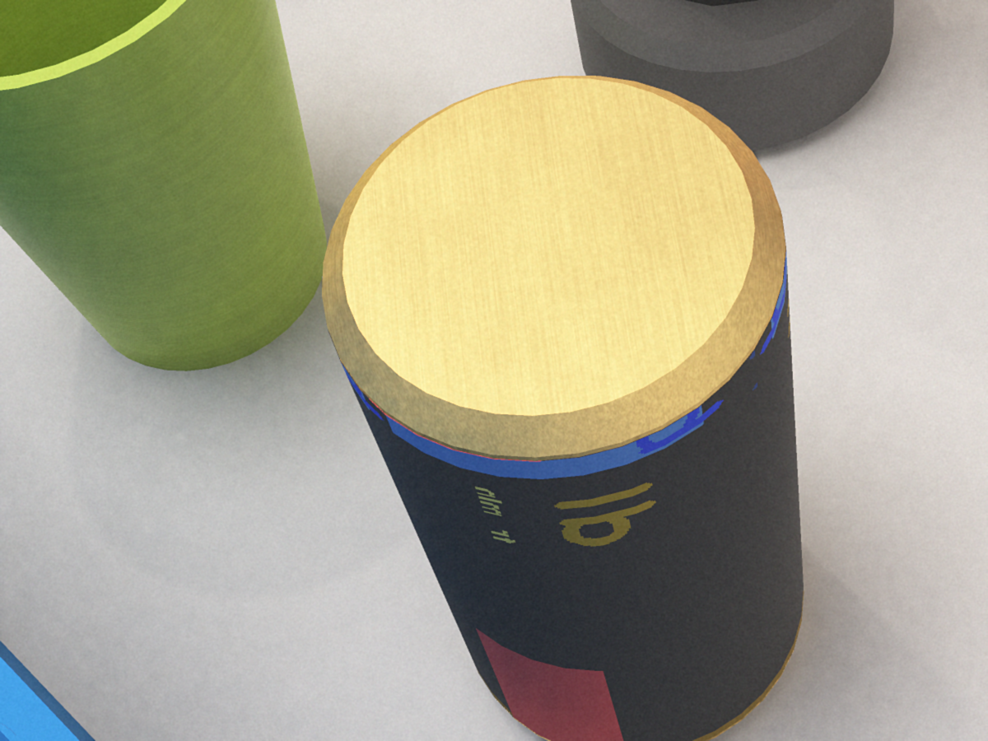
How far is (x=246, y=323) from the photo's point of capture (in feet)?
1.276

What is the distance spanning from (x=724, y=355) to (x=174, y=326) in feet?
0.570

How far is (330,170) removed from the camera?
425 mm

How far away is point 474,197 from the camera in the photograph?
0.256 metres

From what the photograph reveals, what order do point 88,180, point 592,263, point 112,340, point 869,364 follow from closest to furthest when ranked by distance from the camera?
point 592,263
point 88,180
point 869,364
point 112,340

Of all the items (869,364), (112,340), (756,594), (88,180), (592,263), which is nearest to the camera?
(592,263)

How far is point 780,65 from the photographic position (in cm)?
38.0

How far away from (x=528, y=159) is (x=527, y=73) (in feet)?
0.580

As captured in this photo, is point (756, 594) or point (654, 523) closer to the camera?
point (654, 523)

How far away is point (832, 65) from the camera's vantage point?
1.270 ft

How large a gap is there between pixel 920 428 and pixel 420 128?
145mm

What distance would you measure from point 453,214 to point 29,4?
0.536 ft

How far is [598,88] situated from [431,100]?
17.2 centimetres

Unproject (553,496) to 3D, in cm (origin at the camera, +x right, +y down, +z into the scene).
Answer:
(0.8, 1.7, 24.5)

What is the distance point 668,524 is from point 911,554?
107 mm

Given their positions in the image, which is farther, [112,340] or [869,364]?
[112,340]

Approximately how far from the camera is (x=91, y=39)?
39.2 cm

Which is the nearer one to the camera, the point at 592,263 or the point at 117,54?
the point at 592,263

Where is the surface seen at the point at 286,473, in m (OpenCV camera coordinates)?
(-0.044, 0.022, 0.382)

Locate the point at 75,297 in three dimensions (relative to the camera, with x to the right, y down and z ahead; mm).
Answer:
(-88, -15, 379)

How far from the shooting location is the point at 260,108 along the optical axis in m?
0.346

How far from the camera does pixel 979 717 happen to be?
12.94 inches

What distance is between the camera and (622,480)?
244 millimetres
